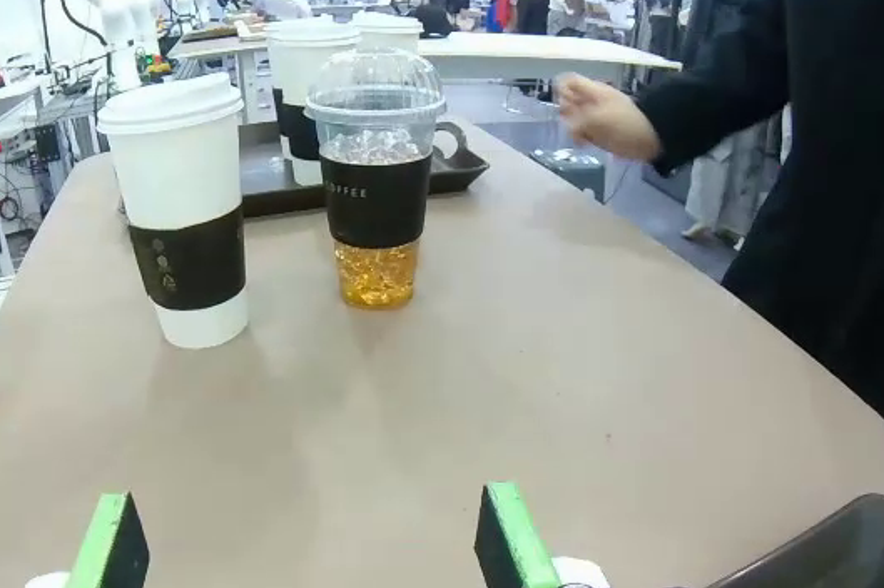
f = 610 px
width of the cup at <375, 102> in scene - 71mm
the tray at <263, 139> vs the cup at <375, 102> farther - the tray
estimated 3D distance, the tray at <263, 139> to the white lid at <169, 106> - 506mm
